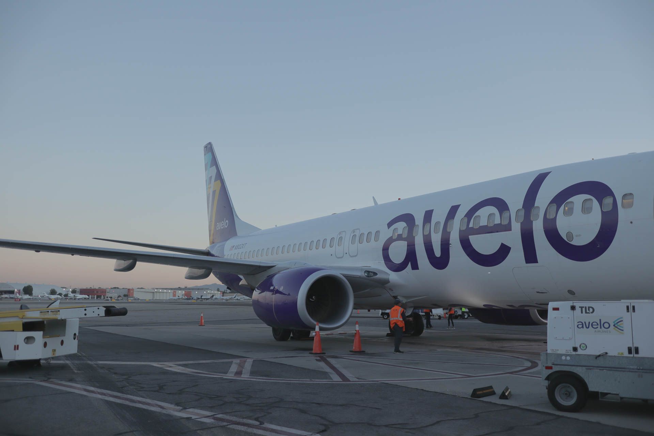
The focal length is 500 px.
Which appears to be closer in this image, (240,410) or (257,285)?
(240,410)

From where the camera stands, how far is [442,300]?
39.8 ft

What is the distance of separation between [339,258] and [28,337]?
841 cm

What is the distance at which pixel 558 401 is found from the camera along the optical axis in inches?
218

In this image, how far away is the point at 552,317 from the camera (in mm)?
5836

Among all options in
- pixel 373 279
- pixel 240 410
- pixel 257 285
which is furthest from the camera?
pixel 257 285

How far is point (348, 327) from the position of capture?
2100 cm

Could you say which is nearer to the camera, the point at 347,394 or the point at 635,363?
the point at 635,363

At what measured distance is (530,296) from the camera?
997 cm

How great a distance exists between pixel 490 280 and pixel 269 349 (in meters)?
5.35

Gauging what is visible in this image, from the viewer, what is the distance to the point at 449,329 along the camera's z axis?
20578 millimetres

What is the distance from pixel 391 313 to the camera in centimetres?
1162

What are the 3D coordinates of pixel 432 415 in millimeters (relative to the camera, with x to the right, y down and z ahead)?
(1102, 2063, 5246)

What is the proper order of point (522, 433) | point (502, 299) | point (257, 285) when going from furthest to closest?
point (257, 285) → point (502, 299) → point (522, 433)

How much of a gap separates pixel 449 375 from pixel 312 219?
1036 centimetres

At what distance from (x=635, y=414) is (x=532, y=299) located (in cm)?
484

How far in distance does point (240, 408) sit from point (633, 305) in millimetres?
4412

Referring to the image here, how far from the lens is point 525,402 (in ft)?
19.4

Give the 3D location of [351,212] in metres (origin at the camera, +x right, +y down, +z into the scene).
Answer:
(0.77, -0.18, 15.71)

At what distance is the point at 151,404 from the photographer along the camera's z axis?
579 cm

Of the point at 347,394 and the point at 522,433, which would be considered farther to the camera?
the point at 347,394

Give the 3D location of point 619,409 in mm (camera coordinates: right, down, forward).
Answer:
(3254, 2130, 5578)

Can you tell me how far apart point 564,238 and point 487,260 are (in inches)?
66.5
